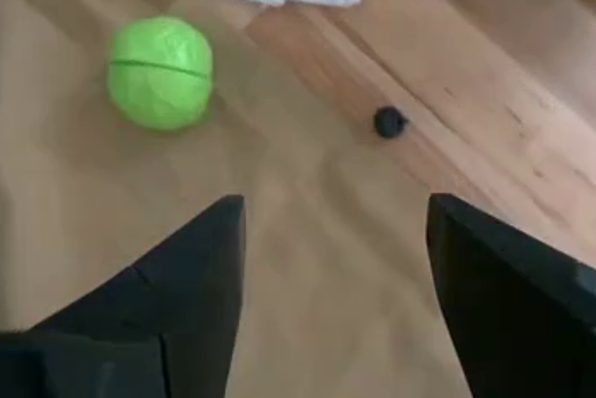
(1) How far away from the fingertips is the light green ball?
Solution: Distance is 15.5 cm.
